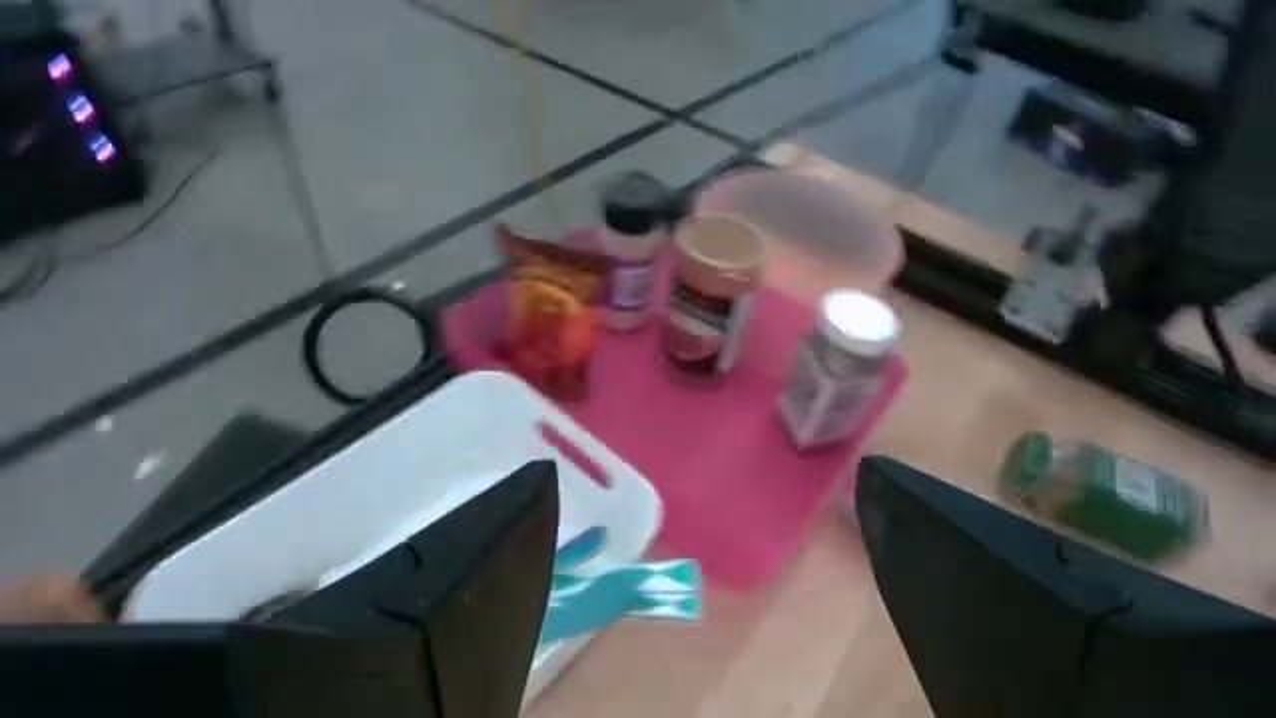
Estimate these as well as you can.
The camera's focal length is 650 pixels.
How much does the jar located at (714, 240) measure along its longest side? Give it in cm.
10.9 cm
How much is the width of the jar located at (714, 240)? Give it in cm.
5.2 cm
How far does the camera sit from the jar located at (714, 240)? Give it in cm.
41.4 cm
